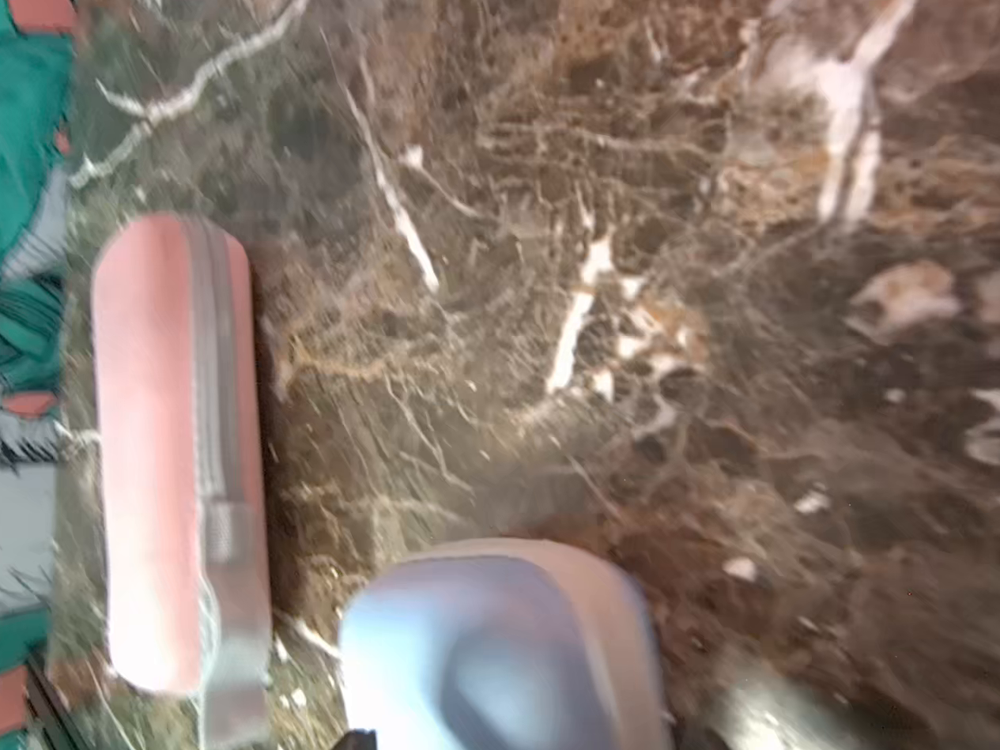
Which is nearer in depth, the shut pink sleeve seen at (152, 448) or the blue sleeve seen at (514, 678)? Format: JSON Answer: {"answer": "blue sleeve"}
Planning a pinch grasp on the shut pink sleeve seen at (152, 448): how wide is it? In cm, please. Format: JSON Answer: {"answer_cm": 6.7}
